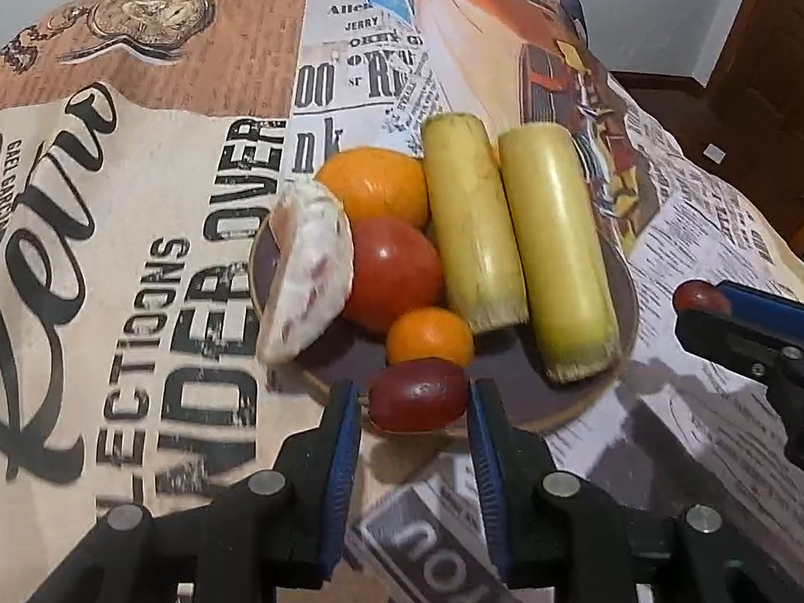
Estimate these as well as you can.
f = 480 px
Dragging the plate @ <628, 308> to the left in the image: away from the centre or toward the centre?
toward the centre
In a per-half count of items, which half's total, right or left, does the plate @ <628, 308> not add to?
left
